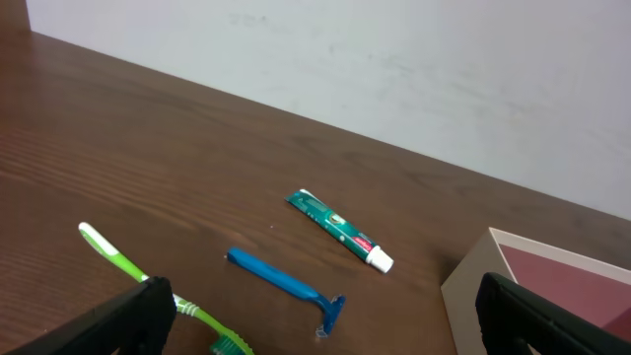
Q1. What depth would a depth sensor at the camera report for the spot at pixel (478, 186)?
a: 125.7 centimetres
b: 86.0 centimetres
c: 58.9 centimetres
d: 183.5 centimetres
A1. c

Q2. What's the camera depth reading for the spot at pixel (601, 318)?
a: 18.4 centimetres
b: 34.4 centimetres
A2. b

Q3. Distance from camera: which is greater, the spot at pixel (478, 202) or the spot at pixel (550, 179)?
a: the spot at pixel (478, 202)
b: the spot at pixel (550, 179)
A3. b

Q4. Let me check the distance from the spot at pixel (478, 186) to the spot at pixel (293, 320).
a: 75.2 centimetres
b: 46.4 centimetres
A4. b

Q5. Find out if the spot at pixel (293, 320) is farther than 40 centimetres from the camera
a: Yes
b: No
A5. b

Q6. Does the spot at pixel (274, 237) appear closer to the camera than the spot at pixel (480, 181) in this picture?
a: Yes
b: No
A6. a

Q7. How far is the spot at pixel (274, 237) located from the spot at pixel (480, 181)?
a: 45.0 centimetres
b: 80.9 centimetres
c: 25.0 centimetres
d: 145.4 centimetres
A7. a

